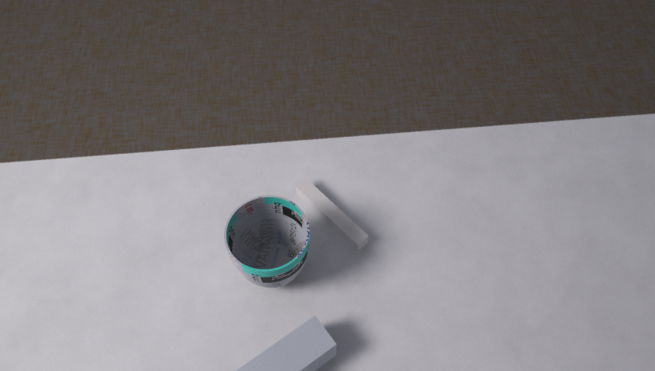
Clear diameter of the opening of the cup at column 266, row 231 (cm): 9.2 centimeters
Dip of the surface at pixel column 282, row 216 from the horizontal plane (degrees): 83 degrees
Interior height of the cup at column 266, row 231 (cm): 8.9 centimeters
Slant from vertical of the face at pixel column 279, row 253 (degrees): 90 degrees
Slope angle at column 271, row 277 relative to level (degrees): 88 degrees
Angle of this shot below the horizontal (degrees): 58 degrees
